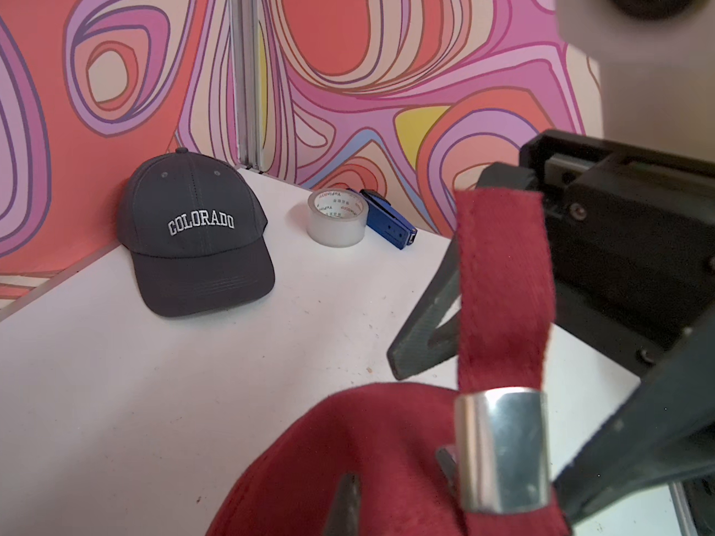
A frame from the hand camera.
Tell me how the hand must move, in its own frame, to be at the small shiny metal buckle. Answer in millimetres. Count right and up and forward as positive. (26, 32, -7)
